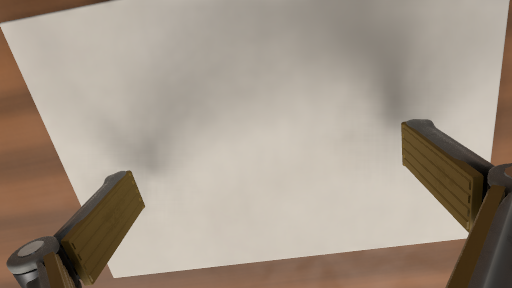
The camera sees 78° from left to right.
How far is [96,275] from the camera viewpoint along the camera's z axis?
133 millimetres

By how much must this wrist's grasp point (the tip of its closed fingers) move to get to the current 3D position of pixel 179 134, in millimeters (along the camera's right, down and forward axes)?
(-50, -18, 17)

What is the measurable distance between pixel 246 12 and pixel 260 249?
152 millimetres

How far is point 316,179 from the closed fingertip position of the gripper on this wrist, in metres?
0.043

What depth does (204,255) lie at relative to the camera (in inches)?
8.79

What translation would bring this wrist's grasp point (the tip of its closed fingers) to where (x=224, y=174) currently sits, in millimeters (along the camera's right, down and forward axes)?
(-24, 7, 26)

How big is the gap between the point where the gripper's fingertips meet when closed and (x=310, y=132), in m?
0.036

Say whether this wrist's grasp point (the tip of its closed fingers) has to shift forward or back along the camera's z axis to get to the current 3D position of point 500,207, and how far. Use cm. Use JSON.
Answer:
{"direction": "back", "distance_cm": 8.1}

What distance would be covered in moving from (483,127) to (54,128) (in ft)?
0.822

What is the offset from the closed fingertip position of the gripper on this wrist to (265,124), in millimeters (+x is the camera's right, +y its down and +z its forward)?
(1, -24, 12)

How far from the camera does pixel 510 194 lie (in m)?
0.095

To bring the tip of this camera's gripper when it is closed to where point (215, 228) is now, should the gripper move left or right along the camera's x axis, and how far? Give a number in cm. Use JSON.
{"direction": "left", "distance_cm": 3.2}

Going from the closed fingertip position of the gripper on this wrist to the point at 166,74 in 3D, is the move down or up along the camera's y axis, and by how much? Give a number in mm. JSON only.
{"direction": "up", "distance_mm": 51}

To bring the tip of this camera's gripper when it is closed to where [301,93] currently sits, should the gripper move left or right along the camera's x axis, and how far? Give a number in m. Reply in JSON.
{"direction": "right", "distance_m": 0.021}

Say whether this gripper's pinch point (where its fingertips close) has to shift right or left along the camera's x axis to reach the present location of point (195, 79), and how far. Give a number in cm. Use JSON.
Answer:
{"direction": "left", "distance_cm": 3.8}

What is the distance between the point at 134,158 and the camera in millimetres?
196

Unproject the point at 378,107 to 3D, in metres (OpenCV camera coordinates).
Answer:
(0.069, -0.021, 0.178)

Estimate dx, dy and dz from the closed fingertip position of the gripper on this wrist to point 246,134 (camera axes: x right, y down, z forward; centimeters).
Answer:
(-1.0, -1.8, 1.5)

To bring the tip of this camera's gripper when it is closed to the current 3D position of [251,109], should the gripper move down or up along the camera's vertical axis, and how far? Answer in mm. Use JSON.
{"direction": "up", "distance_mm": 32}

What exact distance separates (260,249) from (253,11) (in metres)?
0.152
